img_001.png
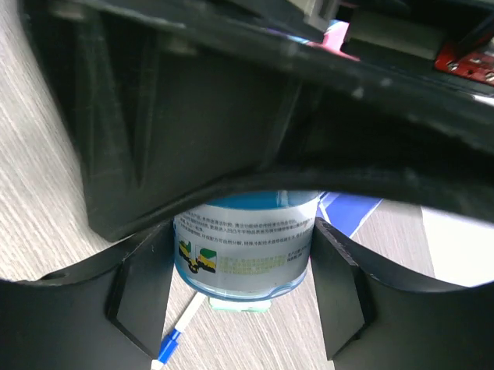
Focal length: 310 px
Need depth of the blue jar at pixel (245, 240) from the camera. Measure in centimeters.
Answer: 10.9
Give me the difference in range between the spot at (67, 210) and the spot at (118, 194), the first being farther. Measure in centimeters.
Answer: 18.3
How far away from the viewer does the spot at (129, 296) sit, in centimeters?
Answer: 8.6
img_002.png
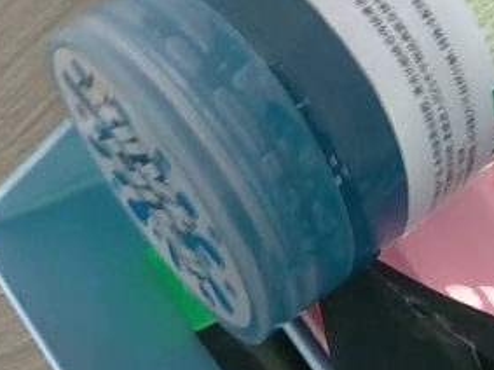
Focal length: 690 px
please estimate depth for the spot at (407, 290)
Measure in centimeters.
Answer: 11.7
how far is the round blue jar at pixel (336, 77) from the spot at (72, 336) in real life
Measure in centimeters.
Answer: 13.3
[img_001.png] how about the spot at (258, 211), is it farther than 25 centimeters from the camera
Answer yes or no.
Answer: No.
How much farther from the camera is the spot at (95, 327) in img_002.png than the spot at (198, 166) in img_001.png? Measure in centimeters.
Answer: 14.2
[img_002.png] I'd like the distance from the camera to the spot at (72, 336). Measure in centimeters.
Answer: 19.8
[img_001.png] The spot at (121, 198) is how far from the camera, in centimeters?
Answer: 8.1
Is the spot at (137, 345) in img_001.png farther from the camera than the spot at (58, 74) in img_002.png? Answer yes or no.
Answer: No.
